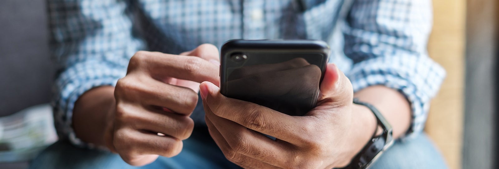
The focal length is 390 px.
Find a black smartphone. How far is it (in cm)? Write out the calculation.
Pixel: (274, 72)
Edges: (220, 69), (323, 75)
Span in pixels = sqrt((323 - 220)^2 + (75 - 69)^2) = 103 px
True span ≈ 7.4 cm
Depth = focal length * true span / span in pixels = 390 * 7.4 / 103 = 28.0 cm
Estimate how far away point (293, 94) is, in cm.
30.5
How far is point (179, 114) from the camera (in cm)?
35.4
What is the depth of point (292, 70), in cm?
28.0
